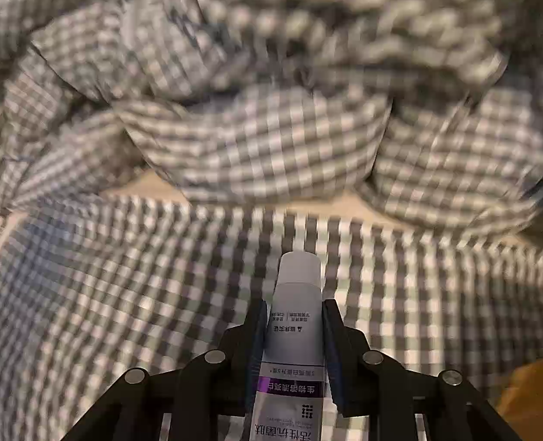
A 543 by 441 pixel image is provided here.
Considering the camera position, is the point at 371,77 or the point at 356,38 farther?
the point at 371,77

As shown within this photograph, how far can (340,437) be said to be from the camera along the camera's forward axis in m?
0.121

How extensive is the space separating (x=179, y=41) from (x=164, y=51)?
0.020 meters

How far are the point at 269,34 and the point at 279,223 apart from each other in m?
0.153

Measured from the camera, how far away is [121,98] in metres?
0.241

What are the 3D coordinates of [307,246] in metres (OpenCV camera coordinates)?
(0.029, 0.021, 0.216)

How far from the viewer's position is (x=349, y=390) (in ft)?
0.203

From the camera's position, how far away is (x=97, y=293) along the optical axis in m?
0.199

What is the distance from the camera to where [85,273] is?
8.36 inches

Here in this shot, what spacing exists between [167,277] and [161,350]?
0.201ft

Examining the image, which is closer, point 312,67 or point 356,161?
point 312,67

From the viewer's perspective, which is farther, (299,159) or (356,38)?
(299,159)

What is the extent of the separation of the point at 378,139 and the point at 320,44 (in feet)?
0.302

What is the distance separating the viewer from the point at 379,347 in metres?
0.159

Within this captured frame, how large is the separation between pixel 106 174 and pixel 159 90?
11.2 cm

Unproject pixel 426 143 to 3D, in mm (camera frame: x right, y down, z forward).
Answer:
(130, -68, 193)

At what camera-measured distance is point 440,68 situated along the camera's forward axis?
0.132 m

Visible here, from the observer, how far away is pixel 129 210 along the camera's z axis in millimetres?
251

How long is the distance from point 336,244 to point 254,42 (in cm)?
17.0

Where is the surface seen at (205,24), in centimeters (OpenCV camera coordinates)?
(-5.3, -14.9, 15.9)

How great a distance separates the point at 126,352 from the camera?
0.537 ft
